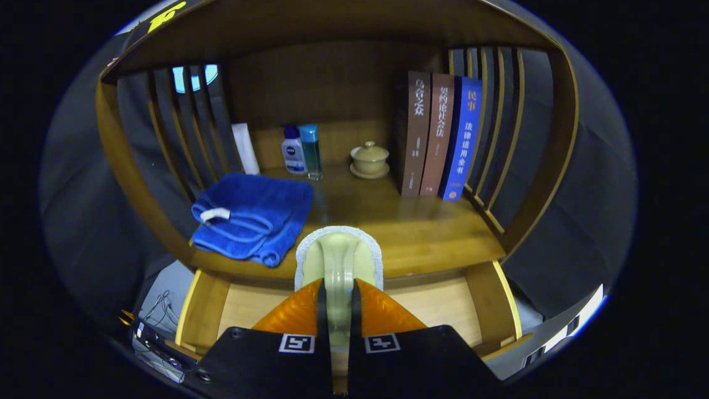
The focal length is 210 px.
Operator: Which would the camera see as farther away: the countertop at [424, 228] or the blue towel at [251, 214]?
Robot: the countertop
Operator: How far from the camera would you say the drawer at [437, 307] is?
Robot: 0.311 m
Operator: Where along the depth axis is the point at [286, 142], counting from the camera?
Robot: 0.434 m
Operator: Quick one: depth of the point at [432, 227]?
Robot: 0.329 m
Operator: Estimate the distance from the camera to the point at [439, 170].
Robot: 0.365 m
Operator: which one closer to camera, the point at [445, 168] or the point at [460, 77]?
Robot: the point at [460, 77]
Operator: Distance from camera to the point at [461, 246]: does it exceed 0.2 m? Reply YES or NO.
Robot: YES
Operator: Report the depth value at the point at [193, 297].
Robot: 0.223 m
